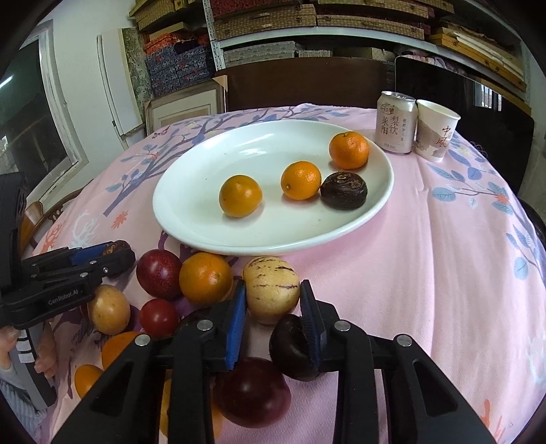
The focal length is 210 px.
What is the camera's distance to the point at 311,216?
0.183 meters

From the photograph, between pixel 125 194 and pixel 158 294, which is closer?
pixel 158 294

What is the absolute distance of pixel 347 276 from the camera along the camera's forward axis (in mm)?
144

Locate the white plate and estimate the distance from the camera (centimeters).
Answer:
(212,164), 27.2 centimeters

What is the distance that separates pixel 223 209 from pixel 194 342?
13.2 centimetres

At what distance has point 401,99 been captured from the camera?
20.7 cm

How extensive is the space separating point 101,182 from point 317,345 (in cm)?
49.2

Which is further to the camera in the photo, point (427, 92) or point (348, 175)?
point (427, 92)

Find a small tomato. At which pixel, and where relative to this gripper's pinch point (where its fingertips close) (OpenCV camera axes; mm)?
[159, 317], offset (-74, 18, -16)

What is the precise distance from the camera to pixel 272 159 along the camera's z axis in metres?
0.267

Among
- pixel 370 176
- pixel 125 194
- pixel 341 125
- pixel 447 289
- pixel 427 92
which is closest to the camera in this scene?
pixel 447 289

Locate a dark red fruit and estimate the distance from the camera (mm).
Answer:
(159, 273), 129 mm

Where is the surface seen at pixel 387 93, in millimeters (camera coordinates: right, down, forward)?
(172, -212, 234)

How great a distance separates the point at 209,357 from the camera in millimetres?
63

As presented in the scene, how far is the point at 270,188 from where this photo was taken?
0.727 feet

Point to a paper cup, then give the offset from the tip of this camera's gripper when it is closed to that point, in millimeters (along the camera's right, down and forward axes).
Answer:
(437, 135), offset (230, -175, 77)

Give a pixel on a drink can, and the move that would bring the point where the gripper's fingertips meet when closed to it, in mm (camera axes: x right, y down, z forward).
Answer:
(396,124), offset (172, -189, 102)

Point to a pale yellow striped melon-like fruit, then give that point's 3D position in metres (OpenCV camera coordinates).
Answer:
(271, 288), at (-0.001, 0.030, 0.108)

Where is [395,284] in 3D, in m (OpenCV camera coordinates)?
(0.088, 0.038, 0.131)

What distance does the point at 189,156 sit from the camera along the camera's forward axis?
0.846 ft

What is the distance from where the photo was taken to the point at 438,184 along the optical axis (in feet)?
0.645

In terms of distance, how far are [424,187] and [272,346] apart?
0.236m

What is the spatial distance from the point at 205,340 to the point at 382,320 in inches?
4.29
